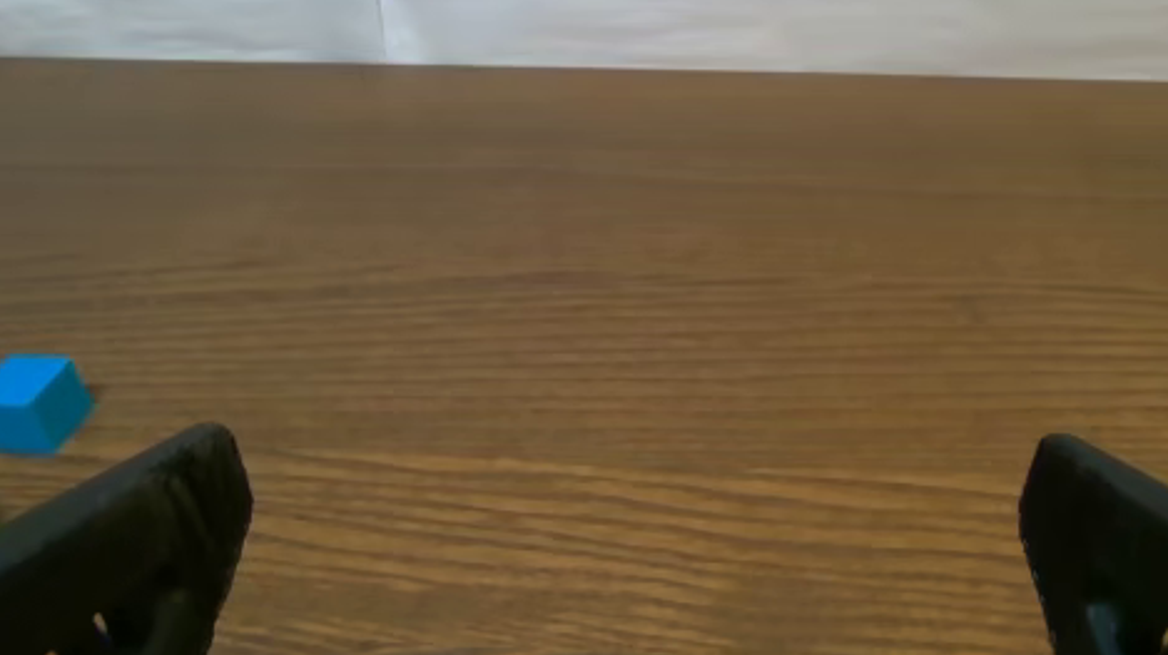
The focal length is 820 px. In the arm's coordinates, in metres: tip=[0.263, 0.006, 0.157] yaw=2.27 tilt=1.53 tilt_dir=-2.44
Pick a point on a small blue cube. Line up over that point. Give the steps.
Small blue cube: pixel (26, 402)
Spot straight below the gripper: below the image
Offset right in the image ≈ -0.232 m
Offset up in the image ≈ 0.155 m
Image right, in the arm's axes = (cos(yaw), sin(yaw)) = (cos(2.27), sin(2.27)) = (-0.644, 0.765)
Image up, in the arm's axes = (-sin(yaw), cos(yaw)) = (-0.765, -0.644)
Move = offset right · image right + offset up · image up = -0.232 · (-0.644, 0.765) + 0.155 · (-0.765, -0.644) = (0.031, -0.277) m
Goal = tip + move = (0.263, 0.006) + (0.031, -0.277) = (0.294, -0.271) m
Distance to move = √(0.031² + (-0.277)²) = 0.279 m
Lined up already (within 0.02 m)? 0.279 ≥ 0.02, so no
